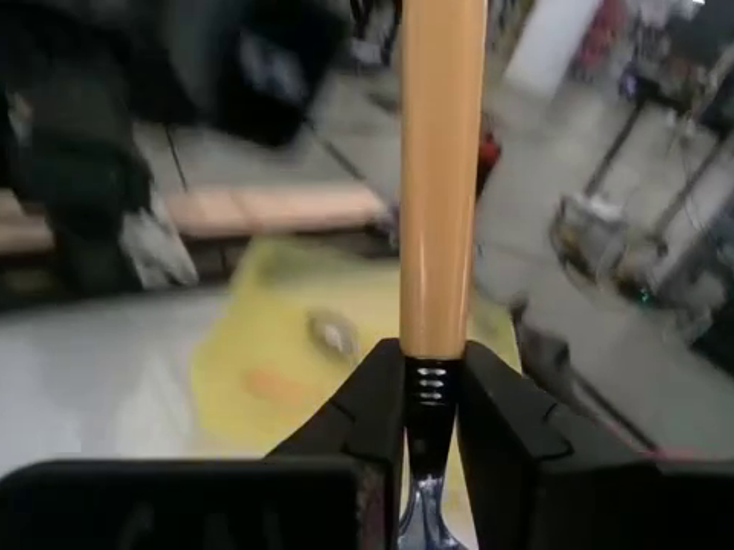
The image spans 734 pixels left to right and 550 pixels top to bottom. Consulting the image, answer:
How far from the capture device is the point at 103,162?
355mm

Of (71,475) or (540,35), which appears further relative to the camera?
(540,35)

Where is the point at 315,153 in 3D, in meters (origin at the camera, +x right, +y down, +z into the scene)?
(-0.283, -0.677, 2.773)

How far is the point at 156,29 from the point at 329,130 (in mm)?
3056

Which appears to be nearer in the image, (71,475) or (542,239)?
(71,475)

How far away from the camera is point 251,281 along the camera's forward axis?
1.596 ft

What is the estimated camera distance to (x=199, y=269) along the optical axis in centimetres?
47.6

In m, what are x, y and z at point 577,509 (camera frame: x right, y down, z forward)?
(0.022, 0.024, 0.050)

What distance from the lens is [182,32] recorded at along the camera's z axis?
0.15 metres

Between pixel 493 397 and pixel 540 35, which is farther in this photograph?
pixel 540 35

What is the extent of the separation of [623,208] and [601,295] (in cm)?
79.9

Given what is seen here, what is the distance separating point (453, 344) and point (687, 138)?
3.27 m

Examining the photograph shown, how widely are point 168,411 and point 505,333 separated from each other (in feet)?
0.99

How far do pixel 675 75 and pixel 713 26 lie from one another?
25.0 centimetres

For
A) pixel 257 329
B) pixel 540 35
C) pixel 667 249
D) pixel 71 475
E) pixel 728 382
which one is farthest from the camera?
pixel 540 35

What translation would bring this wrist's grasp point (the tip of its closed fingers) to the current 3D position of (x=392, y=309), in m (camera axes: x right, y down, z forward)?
(0.013, 0.017, 0.405)

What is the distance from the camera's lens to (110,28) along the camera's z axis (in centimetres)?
15.6

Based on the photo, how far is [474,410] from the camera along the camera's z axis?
8.3 centimetres

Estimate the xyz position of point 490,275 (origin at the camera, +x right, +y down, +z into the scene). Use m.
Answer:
(0.574, 0.004, 2.292)

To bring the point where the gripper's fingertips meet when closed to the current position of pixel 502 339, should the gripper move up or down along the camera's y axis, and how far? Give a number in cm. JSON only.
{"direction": "down", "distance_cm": 4.3}

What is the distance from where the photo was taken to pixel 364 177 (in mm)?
2704

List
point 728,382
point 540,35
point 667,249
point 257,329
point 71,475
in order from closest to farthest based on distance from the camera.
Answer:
point 71,475 < point 257,329 < point 728,382 < point 667,249 < point 540,35

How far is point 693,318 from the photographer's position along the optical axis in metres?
2.33

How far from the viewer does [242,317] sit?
1.476 feet

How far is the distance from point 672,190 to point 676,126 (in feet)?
1.41

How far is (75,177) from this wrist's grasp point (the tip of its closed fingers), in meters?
0.34

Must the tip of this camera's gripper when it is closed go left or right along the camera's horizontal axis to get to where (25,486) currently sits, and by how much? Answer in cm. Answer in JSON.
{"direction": "left", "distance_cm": 3.7}
